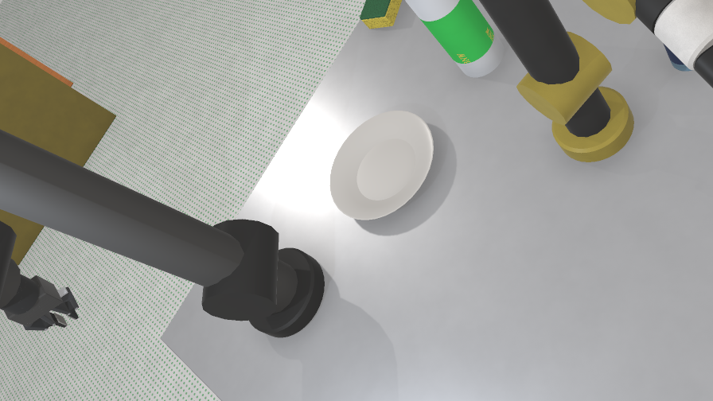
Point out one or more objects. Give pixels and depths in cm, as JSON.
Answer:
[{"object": "plate", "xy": [381, 165], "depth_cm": 114.4}]

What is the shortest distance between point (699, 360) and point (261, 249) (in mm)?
590

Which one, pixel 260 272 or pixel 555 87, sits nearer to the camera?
pixel 555 87

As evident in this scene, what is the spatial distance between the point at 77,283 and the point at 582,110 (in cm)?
233.5

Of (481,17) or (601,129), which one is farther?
(481,17)

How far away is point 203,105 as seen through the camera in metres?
2.733

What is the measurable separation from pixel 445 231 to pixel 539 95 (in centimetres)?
27.4

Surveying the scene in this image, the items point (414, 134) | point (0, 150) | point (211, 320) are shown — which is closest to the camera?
point (0, 150)

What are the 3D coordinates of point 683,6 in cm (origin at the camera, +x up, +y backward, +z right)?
(16.6, -59.3, 28.0)

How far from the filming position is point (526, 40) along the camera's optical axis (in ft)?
2.473

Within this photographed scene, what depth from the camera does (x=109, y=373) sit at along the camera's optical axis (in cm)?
236.1

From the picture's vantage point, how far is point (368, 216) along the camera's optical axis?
1.088 meters

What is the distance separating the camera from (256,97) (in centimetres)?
255.3

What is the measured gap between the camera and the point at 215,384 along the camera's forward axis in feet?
3.781

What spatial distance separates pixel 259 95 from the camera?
8.352 feet

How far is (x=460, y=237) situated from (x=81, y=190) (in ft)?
1.681

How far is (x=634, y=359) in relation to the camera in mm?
796

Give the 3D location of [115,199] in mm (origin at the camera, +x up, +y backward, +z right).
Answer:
(1, -868, -301)
